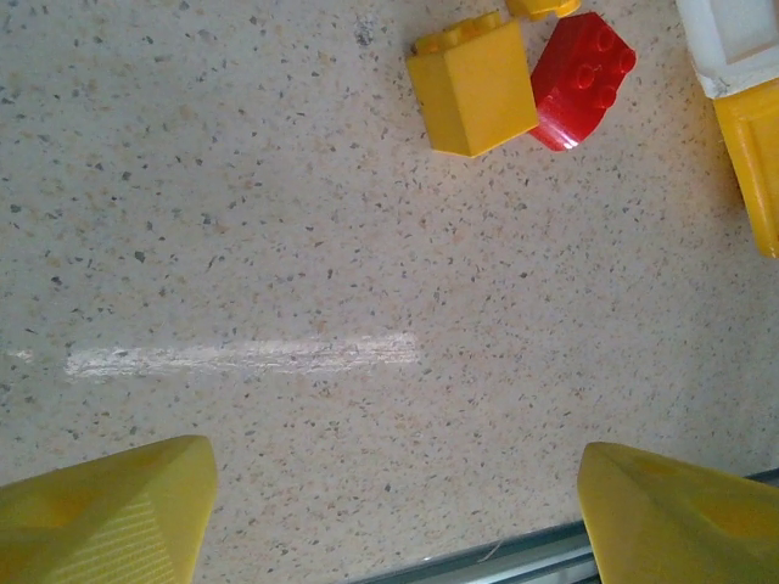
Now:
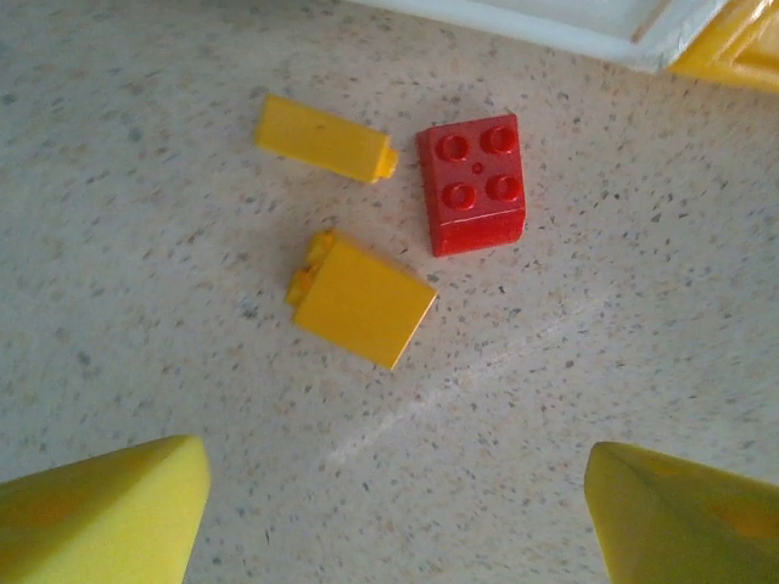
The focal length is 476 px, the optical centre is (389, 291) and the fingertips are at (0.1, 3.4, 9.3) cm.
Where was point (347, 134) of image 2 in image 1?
out of view
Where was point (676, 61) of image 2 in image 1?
[730, 95]
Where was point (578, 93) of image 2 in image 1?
[646, 87]
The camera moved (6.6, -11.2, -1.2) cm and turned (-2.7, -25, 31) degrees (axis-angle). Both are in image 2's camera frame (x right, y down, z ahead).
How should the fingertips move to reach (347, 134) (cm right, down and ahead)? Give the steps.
In image 1: out of view, so can't triangulate
Depth ≈ 14.1 cm
Right of the camera = (x - centre x) · depth / focal length = (347 - 389) · 14.1 / 476 = -1.2 cm
Down from the camera = (y - centre y) · depth / focal length = (134 - 291) · 14.1 / 476 = -4.7 cm
From the fingertips = (right, down, depth) - fingertips = (-1.2, -4.7, 14.1) - (0.1, 3.4, 9.3) = (-1.3, -8.1, 4.8) cm
If I closed now, would that point be between the fingertips? no
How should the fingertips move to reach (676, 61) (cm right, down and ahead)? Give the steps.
In image 1: (730, 95)
Lens distortion: small
Without the rotation = (730, 95) rotated by (2.7, 25, -31) degrees = (933, -349)
Shift in y = -349 - 61 = -410 px
Pixels from centre = -349 - 291 = -640 px
Depth = (focal length · move down - pixels from centre · move ahead) / shift = (476 · (-11.2) - (-640) · (-1.2)) / (-410) = (-5331.2 - 768) / (-410) = -6099.2 / (-410) = 14.9 cm
Right of the camera ≈ 9.1 cm
Down from the camera ≈ -7.3 cm
From the fingertips = (right, down, depth) - fingertips = (9.1, -7.3, 14.9) - (0.1, 3.4, 9.3) = (9.0, -10.7, 5.6) cm
If I closed now, would that point be between the fingertips? no
